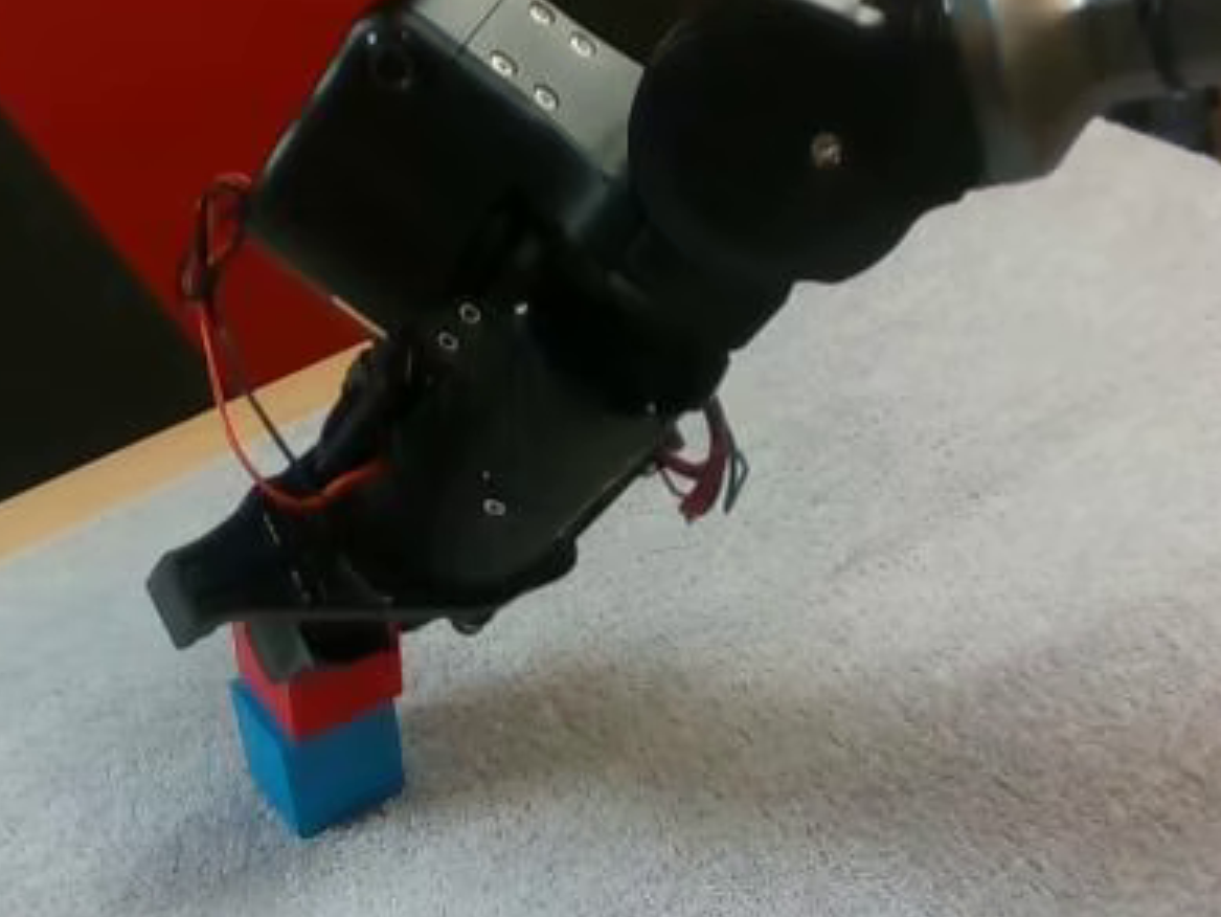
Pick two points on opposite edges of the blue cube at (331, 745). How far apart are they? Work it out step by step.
Actual span ≈ 5.1 cm
Endpoints: (248, 763), (395, 733)
Span in the image = √((395 − 248)² + (763 − 733)²) = 150 px
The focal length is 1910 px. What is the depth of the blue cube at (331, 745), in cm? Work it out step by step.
Depth = focal length × actual span / span in the image = 1910 × 5.1 / 150 = 64.9 cm
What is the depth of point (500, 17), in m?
0.397
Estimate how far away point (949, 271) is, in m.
0.826
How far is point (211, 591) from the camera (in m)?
0.488
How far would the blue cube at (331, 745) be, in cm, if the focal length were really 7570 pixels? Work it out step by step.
Depth = focal length × actual span / span in the image = 7570 × 5.1 / 150 = 257.4 cm
